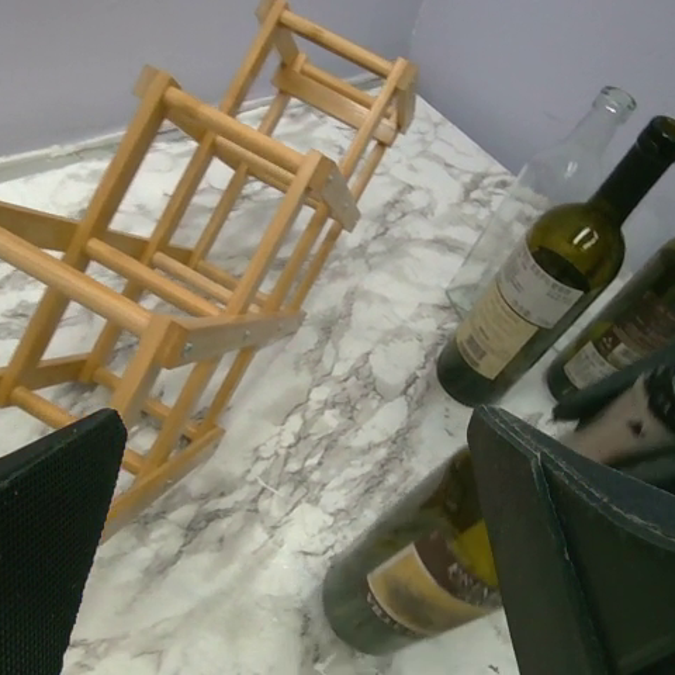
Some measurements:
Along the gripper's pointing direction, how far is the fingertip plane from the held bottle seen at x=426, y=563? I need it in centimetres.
2.6
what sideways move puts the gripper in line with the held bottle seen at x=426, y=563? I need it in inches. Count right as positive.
2.2
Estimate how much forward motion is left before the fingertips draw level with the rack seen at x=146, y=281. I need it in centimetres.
18.5
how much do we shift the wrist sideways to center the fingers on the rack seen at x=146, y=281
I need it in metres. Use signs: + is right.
-0.099
